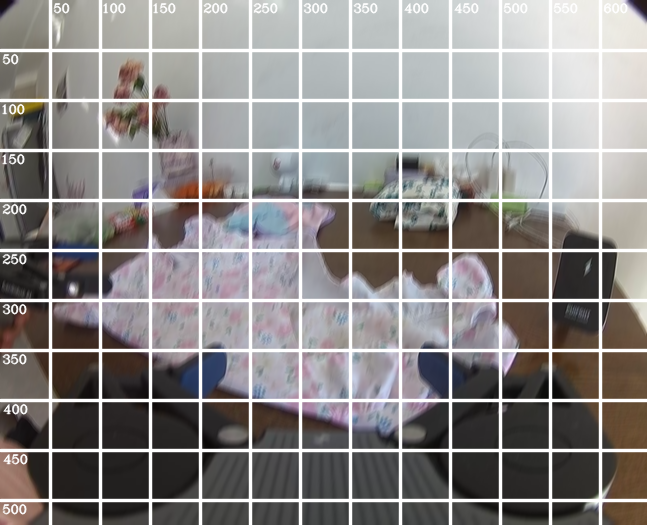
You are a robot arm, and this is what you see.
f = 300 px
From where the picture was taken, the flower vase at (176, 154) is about 0.949 m away.
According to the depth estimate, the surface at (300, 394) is 0.201 m from the camera.
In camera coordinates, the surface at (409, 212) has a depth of 0.495 m.
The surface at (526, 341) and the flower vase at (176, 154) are 1.137 m apart.
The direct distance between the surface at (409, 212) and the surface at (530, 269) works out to 0.229 m.
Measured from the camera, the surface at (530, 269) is 0.339 m away.
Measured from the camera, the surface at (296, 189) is 0.833 m away.
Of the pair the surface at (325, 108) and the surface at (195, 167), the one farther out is the surface at (195, 167).
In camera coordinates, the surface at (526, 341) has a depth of 0.227 m.
